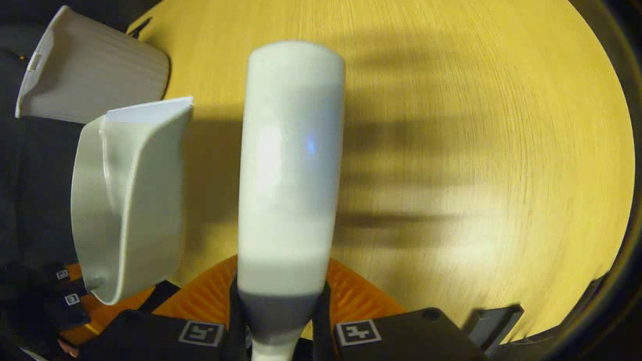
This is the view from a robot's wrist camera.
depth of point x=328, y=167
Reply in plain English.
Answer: Point x=328, y=167 has a depth from the camera of 9.1 centimeters.
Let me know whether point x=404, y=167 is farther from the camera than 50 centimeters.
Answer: no
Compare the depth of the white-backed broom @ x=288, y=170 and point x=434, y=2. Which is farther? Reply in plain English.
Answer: Given the white-backed broom @ x=288, y=170 and point x=434, y=2, the farther one from the lens is point x=434, y=2.
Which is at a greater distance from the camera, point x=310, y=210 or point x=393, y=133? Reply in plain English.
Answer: Between point x=310, y=210 and point x=393, y=133, the one lying at greater depth is point x=393, y=133.
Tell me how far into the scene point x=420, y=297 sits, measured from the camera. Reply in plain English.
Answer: From where the picture was taken, point x=420, y=297 is about 21.3 centimeters away.
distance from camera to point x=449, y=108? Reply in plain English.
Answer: The camera depth at point x=449, y=108 is 21.4 centimeters.
